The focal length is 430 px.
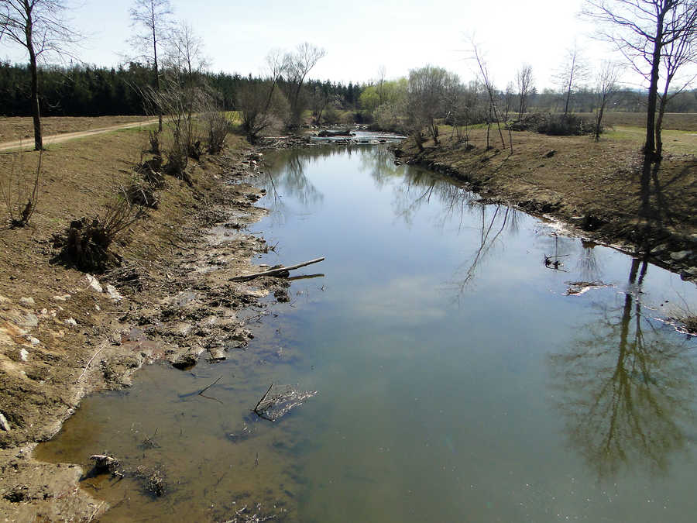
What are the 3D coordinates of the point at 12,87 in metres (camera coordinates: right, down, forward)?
(-26.52, -13.70, 34.12)

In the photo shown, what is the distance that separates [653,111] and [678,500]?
16.1 meters

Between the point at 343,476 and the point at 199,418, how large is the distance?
7.19 ft

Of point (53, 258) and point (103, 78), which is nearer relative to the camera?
point (53, 258)

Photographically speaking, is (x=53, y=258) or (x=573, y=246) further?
(x=573, y=246)

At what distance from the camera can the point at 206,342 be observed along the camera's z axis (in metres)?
7.68

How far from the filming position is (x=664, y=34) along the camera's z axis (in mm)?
15164

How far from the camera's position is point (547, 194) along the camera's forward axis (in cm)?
1836

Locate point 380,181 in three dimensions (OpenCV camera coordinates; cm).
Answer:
(202, -502, 2717)

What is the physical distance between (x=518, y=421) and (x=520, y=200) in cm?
1480

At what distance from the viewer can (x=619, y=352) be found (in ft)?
26.1

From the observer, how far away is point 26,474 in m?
4.53

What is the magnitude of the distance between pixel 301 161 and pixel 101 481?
32.8 m

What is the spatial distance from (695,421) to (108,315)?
9.56 metres

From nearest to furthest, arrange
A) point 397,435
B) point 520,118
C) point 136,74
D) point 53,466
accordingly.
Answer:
point 53,466 → point 397,435 → point 136,74 → point 520,118

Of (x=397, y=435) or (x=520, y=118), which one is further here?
(x=520, y=118)

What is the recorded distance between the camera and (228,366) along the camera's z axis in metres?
7.12

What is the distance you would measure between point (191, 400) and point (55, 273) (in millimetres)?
3950

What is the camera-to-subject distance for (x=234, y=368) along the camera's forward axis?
7.10 m

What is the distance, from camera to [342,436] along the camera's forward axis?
19.0ft

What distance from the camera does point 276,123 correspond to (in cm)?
4756

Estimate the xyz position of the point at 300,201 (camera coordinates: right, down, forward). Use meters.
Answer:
(-2.31, -2.85, 20.62)

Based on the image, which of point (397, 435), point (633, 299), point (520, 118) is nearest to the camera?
point (397, 435)
